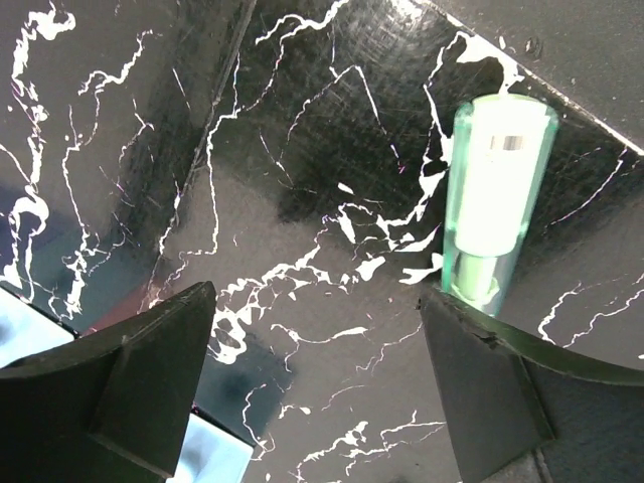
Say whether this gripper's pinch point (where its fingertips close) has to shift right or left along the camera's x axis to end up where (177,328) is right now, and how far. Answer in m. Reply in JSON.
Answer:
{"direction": "left", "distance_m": 0.040}

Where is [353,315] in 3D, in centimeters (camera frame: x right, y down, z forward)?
(1.4, 3.2, 17.9)

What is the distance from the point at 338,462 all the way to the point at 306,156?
19.5 centimetres

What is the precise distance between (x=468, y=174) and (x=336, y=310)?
0.294 ft

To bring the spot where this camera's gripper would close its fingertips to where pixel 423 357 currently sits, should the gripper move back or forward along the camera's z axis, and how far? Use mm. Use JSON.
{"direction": "forward", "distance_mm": 29}

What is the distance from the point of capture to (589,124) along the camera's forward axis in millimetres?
113

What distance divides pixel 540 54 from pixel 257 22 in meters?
0.090

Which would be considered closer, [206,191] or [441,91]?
[441,91]

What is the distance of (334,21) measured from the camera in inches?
4.78

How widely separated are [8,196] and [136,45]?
0.134 meters

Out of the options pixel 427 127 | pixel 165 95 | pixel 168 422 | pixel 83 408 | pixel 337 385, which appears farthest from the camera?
pixel 337 385

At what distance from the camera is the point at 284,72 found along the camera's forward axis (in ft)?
0.440

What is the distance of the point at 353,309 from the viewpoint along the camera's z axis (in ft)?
0.581

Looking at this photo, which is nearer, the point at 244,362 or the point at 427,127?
the point at 427,127

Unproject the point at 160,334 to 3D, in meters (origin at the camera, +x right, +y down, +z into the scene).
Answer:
(-0.042, 0.023, 0.102)

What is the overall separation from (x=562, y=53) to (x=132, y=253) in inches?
8.03

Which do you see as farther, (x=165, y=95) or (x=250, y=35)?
(x=165, y=95)

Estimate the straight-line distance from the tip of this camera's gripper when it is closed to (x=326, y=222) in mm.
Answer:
30

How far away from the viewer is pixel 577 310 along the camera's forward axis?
0.144 metres

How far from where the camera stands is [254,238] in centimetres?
17.5

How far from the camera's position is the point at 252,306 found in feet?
0.648

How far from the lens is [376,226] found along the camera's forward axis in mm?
153

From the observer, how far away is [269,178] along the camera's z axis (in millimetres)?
157

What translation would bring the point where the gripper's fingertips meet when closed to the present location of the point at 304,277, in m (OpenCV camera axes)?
(-0.007, -0.005, 0.028)

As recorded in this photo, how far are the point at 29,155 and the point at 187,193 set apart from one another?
9.2 cm

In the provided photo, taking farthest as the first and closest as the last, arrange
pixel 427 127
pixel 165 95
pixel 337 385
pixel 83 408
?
pixel 337 385 → pixel 165 95 → pixel 427 127 → pixel 83 408

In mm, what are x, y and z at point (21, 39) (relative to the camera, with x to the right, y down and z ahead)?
(-125, -85, 161)
